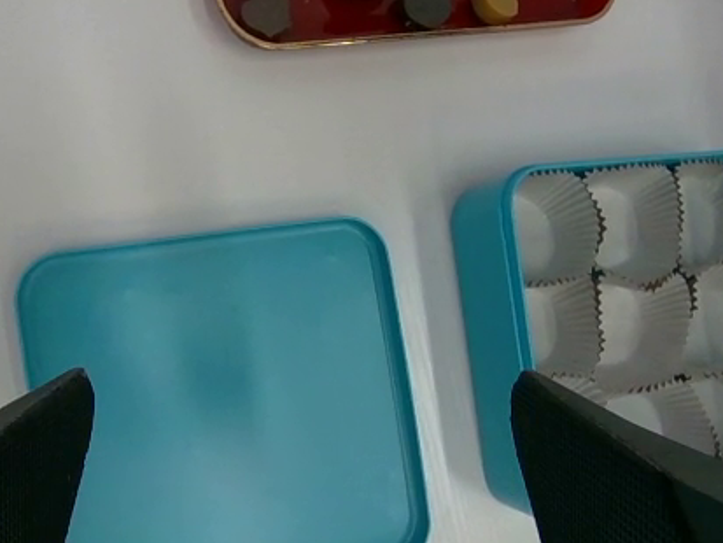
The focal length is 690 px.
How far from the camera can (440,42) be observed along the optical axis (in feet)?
1.313

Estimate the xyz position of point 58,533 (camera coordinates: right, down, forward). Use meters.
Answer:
(-0.056, 0.049, 0.122)

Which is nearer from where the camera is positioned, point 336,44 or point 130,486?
point 130,486

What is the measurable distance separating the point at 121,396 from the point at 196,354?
0.136 ft

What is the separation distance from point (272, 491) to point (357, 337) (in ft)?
0.299

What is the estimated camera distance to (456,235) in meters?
0.386

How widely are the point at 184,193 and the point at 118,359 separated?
89 mm

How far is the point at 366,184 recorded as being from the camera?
0.377m

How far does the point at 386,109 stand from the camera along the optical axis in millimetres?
385

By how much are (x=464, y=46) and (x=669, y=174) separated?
0.457ft

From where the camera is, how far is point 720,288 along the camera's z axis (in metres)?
0.416

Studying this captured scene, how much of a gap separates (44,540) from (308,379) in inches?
9.52

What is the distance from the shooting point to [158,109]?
1.126 ft

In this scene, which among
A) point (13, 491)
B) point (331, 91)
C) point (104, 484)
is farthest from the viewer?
point (331, 91)

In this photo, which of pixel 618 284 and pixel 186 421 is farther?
pixel 618 284

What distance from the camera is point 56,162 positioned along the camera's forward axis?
0.324 metres

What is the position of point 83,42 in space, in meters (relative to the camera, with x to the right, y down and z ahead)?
(-0.137, -0.112, 0.334)

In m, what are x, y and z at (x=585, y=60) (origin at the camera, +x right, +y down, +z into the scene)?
(0.136, -0.128, 0.433)

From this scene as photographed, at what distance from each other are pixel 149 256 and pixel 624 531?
0.279 m

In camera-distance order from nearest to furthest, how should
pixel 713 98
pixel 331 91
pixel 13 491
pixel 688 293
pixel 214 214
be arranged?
pixel 13 491 < pixel 214 214 < pixel 331 91 < pixel 688 293 < pixel 713 98

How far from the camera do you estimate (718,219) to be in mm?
424

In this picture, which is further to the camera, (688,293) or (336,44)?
(688,293)

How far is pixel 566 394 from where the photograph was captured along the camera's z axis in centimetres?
12.7
